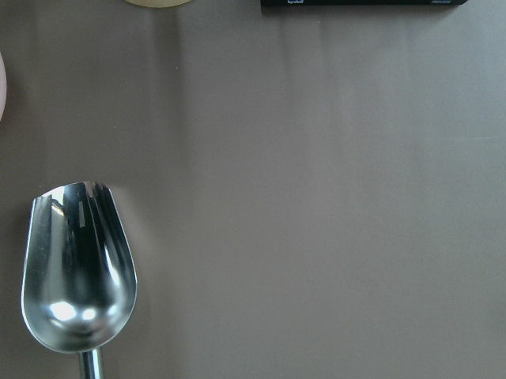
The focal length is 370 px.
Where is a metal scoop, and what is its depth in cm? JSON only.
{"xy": [80, 280], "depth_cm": 31.9}
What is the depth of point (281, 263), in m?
0.359
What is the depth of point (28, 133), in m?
0.347
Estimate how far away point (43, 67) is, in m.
0.349
